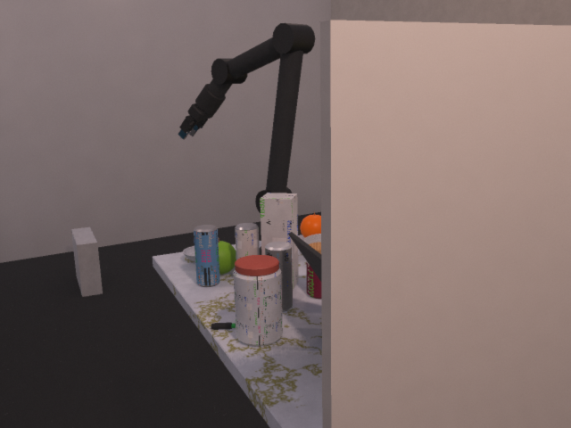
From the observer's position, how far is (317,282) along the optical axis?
118.6 cm

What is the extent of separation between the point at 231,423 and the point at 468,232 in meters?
1.82

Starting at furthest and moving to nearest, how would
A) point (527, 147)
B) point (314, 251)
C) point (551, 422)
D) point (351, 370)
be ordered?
point (314, 251)
point (551, 422)
point (527, 147)
point (351, 370)

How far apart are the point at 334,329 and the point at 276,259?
0.43m

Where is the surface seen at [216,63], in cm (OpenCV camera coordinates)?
(-18.1, -39.3, 148.9)

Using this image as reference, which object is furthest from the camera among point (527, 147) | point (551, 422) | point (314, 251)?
point (314, 251)

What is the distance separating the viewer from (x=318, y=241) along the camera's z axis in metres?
1.52

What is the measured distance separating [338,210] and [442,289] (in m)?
0.17

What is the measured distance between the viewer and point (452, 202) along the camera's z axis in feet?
1.99

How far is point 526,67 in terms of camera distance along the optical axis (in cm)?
61.1

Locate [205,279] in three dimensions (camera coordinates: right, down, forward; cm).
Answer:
(-17.9, 14.7, 127.3)

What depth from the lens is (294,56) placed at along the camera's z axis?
4.197ft

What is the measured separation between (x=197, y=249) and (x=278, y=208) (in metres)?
0.21

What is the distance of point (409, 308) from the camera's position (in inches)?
24.11

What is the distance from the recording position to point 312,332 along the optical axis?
1.05 m

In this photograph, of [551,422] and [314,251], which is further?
[314,251]

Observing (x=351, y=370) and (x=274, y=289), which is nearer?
(x=351, y=370)

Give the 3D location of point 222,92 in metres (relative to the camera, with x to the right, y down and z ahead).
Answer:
(-0.168, -0.326, 1.525)

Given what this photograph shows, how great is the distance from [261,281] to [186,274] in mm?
456

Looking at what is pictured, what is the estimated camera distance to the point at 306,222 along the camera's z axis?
1596 millimetres

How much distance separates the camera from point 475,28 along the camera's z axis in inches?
22.58

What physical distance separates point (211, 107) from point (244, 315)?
738 millimetres

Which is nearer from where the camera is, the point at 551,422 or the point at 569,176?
the point at 569,176
